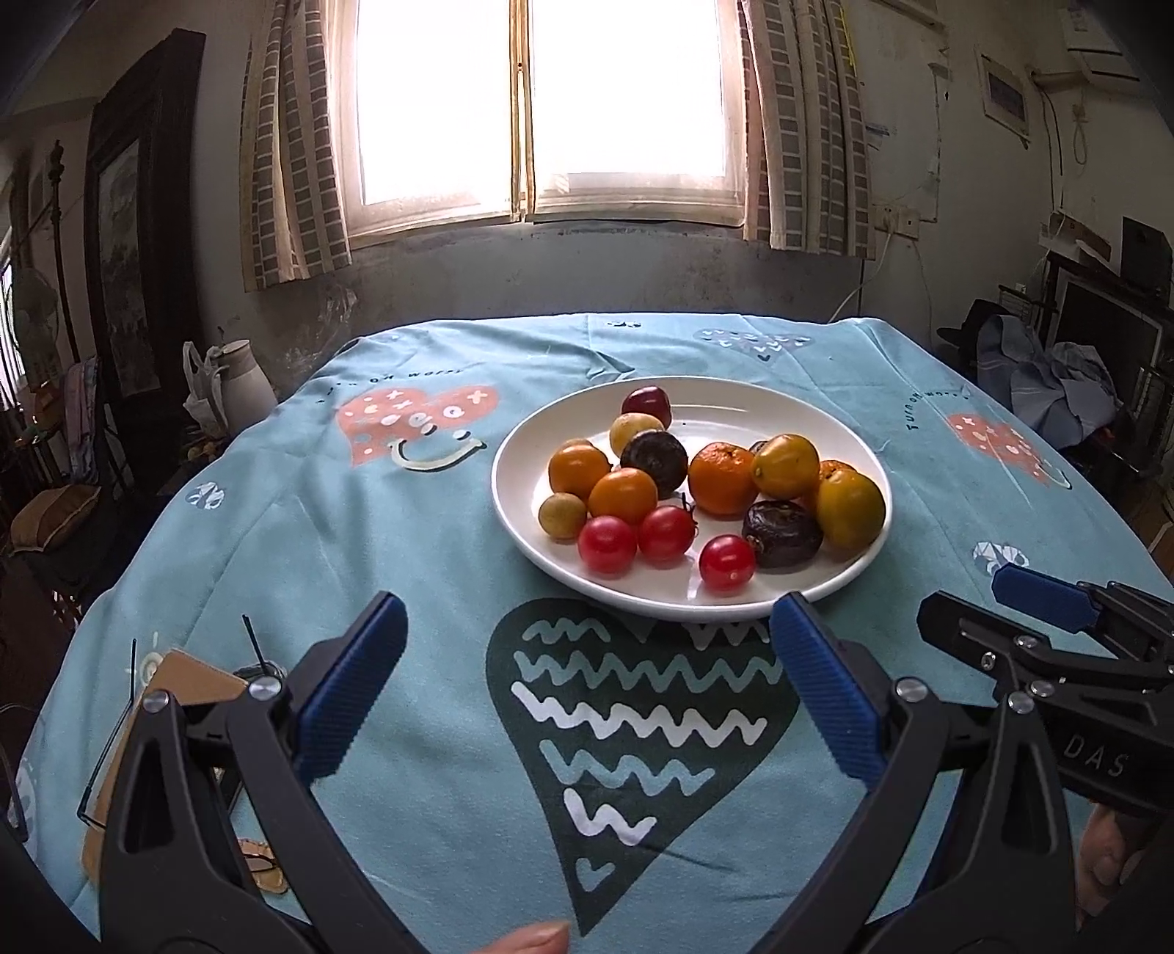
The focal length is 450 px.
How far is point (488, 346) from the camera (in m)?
0.556
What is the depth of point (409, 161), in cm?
95.4
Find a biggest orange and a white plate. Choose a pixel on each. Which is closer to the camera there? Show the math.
Biggest orange: at (723, 488), depth: about 25.3 cm
White plate: at (711, 409), depth: about 36.5 cm
Depths: 25.3 < 36.5
Closer: biggest orange
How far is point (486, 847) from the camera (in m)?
0.118
